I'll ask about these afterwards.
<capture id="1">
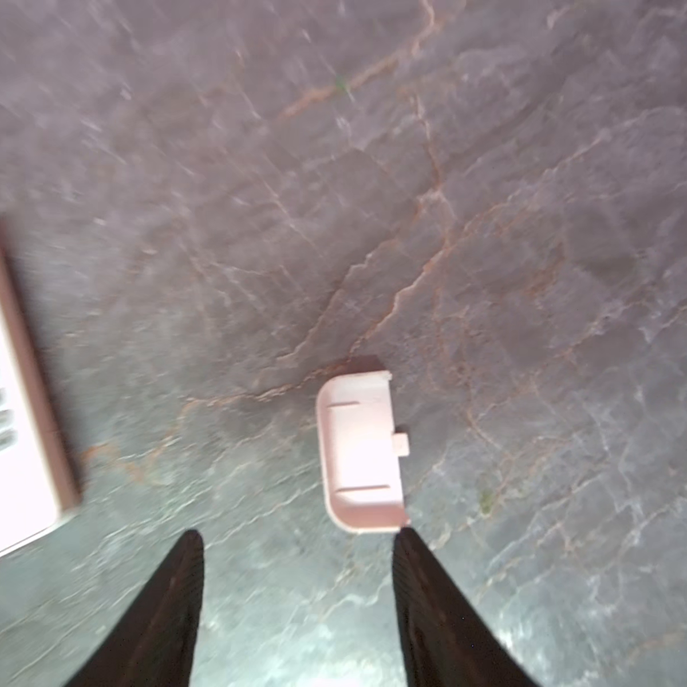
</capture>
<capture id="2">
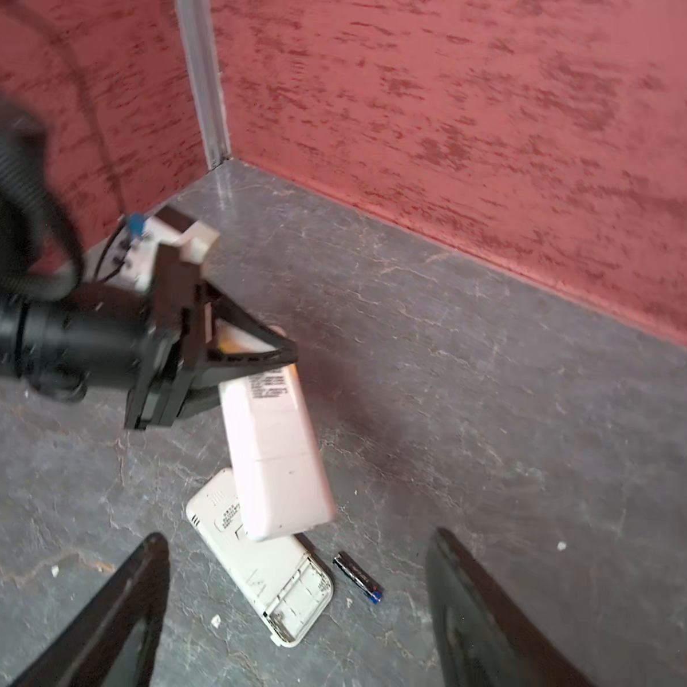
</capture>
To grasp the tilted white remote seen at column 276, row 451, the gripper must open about 51 millimetres.
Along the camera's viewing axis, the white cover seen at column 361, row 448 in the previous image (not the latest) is 154 millimetres out.
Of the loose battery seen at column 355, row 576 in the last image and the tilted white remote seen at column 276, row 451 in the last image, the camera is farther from the loose battery.
